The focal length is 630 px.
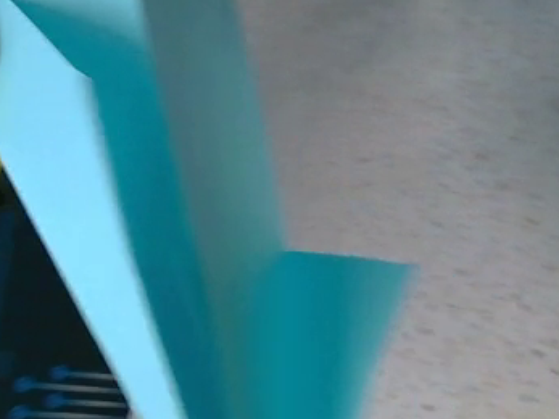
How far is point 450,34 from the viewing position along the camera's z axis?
34.0cm

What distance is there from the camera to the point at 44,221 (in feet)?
0.49

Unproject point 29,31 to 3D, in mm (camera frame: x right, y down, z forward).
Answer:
(-54, -38, 146)

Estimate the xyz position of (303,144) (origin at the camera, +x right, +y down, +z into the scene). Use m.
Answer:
(0.019, -0.048, 0.483)

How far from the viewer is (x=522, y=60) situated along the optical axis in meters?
0.28

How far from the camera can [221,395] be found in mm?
124

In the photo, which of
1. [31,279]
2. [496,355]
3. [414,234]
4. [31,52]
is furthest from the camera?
[31,279]

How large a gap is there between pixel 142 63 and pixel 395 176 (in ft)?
0.80

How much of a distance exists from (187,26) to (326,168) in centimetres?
29.3

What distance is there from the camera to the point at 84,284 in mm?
140

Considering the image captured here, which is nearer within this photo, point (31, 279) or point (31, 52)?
point (31, 52)

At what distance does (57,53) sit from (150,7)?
22 mm

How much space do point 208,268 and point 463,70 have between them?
0.773 feet

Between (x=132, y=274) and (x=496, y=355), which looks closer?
(x=132, y=274)

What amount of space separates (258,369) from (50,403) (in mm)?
756

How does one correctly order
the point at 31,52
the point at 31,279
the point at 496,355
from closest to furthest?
the point at 31,52, the point at 496,355, the point at 31,279

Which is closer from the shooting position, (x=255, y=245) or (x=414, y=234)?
(x=255, y=245)

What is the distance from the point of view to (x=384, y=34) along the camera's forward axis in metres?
0.41

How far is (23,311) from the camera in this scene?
2.618 ft

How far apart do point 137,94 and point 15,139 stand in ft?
0.14

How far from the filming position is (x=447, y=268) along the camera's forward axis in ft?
0.98

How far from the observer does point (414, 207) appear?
1.099ft

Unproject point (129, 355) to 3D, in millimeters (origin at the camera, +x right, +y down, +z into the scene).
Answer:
(-31, 30, 130)
